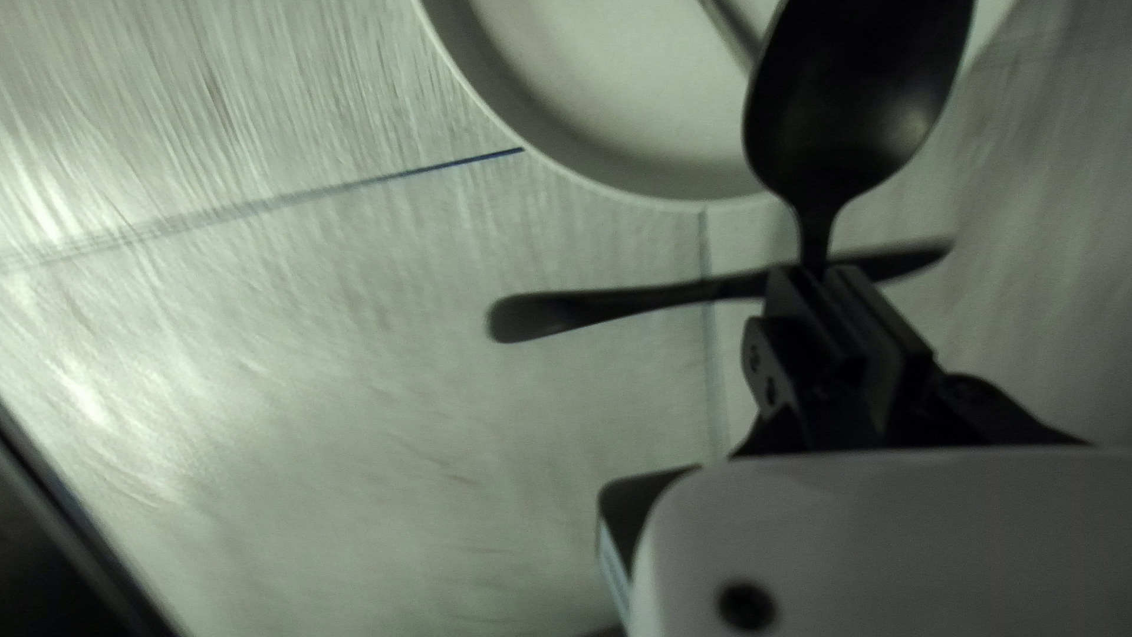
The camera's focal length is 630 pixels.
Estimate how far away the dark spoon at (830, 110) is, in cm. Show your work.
Actual span ≈ 3.9 cm
Endpoints: (751, 80), (920, 145)
Apparent span = √((920 − 751)² + (145 − 80)²) = 181 px
Distance from the camera = focal length × actual span ÷ apparent span = 630 × 3.9 ÷ 181 = 13.6 cm
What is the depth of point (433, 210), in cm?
26.2
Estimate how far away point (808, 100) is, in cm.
13.0
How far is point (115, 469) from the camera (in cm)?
28.6
